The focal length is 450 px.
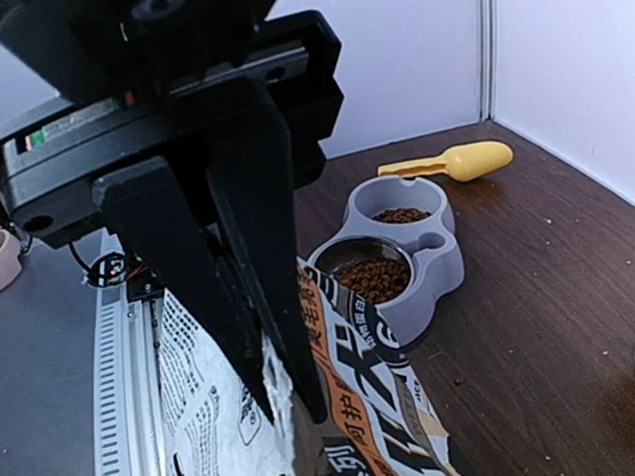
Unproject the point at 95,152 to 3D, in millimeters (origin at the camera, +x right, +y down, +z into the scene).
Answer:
(-51, -20, 95)

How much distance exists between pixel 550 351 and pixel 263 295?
1.431 feet

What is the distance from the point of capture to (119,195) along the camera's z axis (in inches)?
3.67

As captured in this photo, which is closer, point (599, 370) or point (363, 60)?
point (599, 370)

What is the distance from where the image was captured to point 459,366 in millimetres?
442

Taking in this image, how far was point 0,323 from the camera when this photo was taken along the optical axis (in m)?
0.564

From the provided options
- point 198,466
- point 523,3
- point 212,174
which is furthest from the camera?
point 523,3

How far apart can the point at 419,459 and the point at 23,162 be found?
170 mm

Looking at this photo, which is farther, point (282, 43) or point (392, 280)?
point (392, 280)

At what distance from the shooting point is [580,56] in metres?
0.672

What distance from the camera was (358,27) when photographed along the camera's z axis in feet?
2.611

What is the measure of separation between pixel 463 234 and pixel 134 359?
46.5cm

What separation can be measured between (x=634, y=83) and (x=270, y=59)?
0.733m

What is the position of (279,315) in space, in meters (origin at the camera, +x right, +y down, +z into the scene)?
(-0.009, 0.018, 0.107)

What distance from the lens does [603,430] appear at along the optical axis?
34.7 centimetres

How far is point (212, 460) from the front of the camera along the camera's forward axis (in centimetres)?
17.0

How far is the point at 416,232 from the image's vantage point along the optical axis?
54.8cm

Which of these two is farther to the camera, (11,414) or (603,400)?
(11,414)

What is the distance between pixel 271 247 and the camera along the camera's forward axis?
4.15 inches

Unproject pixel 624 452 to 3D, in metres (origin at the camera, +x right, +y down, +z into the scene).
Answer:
(0.290, 0.197, 0.323)

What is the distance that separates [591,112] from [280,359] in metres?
0.810

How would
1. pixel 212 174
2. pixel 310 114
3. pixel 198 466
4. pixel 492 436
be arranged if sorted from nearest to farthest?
pixel 212 174
pixel 310 114
pixel 198 466
pixel 492 436
